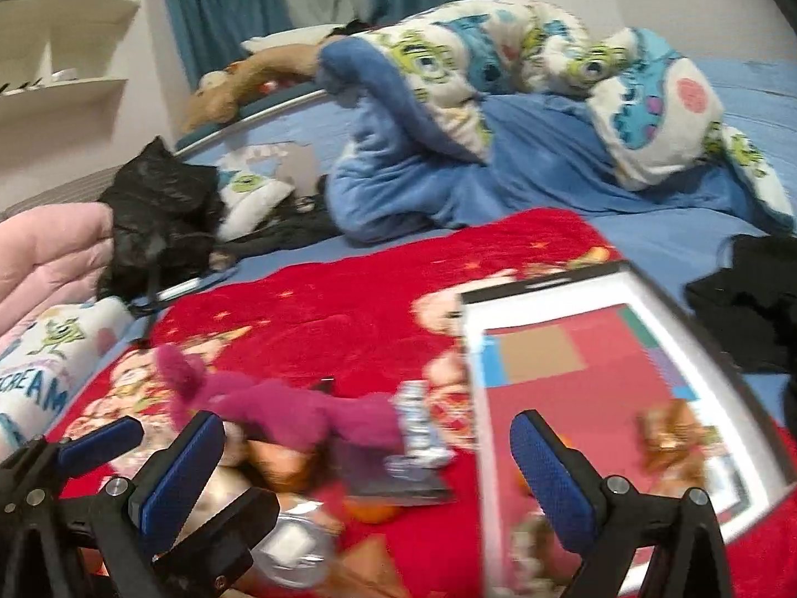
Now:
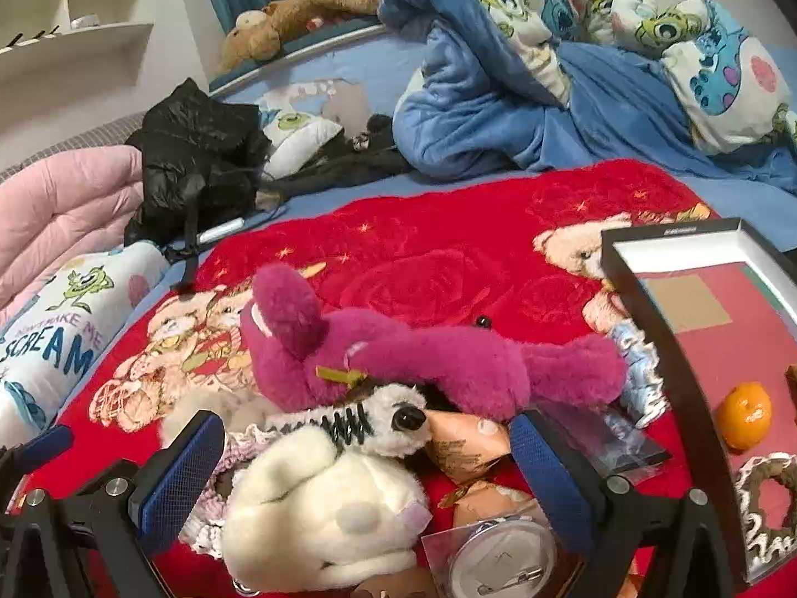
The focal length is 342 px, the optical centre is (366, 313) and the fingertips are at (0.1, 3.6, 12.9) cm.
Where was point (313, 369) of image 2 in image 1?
[192, 412]
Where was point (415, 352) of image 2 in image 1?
[247, 402]
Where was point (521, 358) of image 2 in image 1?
[312, 409]
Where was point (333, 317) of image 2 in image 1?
[209, 376]
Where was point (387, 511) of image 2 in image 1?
[217, 499]
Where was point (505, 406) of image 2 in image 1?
[297, 442]
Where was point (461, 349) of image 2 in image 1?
[272, 402]
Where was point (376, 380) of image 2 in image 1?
[226, 420]
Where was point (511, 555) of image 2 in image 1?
[294, 543]
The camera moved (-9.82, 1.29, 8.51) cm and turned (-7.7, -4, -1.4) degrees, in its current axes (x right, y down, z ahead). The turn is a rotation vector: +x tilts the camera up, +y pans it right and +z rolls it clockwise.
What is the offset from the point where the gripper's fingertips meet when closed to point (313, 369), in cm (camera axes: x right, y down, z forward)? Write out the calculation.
Same point in image 1: (192, 412)
Lens distortion: too large to triangulate
Estimated depth: about 17.8 cm
Right of the camera = (x - centre x) * depth / focal length = (313 - 366) * 17.8 / 342 = -2.8 cm
Down from the camera = (y - centre y) * depth / focal length = (369 - 313) * 17.8 / 342 = 2.9 cm
Offset = (right, down, depth) - fingertips = (-2.8, 2.9, 17.8) - (0.1, 3.6, 12.9) = (-2.9, -0.7, 4.9) cm
Would closing now pinch that exact spot? no
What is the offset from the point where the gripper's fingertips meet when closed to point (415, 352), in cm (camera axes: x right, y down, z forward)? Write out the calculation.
Same point in image 1: (247, 402)
Lens distortion: too large to triangulate
Estimated depth: about 16.6 cm
Right of the camera = (x - centre x) * depth / focal length = (415 - 366) * 16.6 / 342 = 2.4 cm
Down from the camera = (y - centre y) * depth / focal length = (352 - 313) * 16.6 / 342 = 1.9 cm
Offset = (right, down, depth) - fingertips = (2.4, 1.9, 16.6) - (0.1, 3.6, 12.9) = (2.3, -1.7, 3.7) cm
Would closing now pinch that exact spot? no
